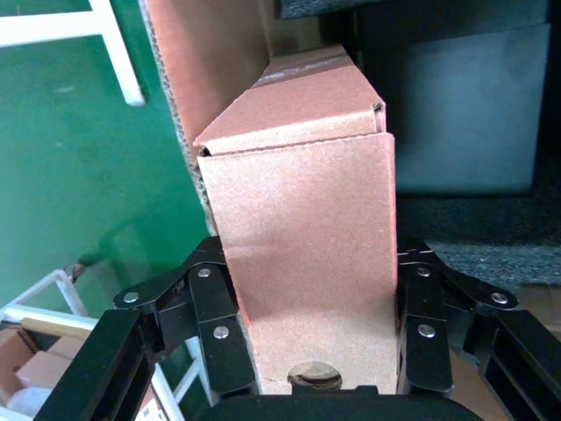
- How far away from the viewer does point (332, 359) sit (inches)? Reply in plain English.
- Looking through the camera, point (332, 359) is about 5.4 inches away.
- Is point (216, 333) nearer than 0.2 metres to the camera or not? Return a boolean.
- True
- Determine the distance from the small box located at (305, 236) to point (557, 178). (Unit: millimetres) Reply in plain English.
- A straight line from the small box located at (305, 236) to point (557, 178) would be 395 millimetres long.
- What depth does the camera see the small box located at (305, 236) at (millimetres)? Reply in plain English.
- Along the camera's viewing axis, the small box located at (305, 236) is 116 millimetres out.
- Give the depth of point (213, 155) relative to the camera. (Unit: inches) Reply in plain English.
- The range from the camera to point (213, 155) is 4.3 inches.
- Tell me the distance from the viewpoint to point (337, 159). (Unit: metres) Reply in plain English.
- Along the camera's viewing axis, point (337, 159) is 0.103 metres out.
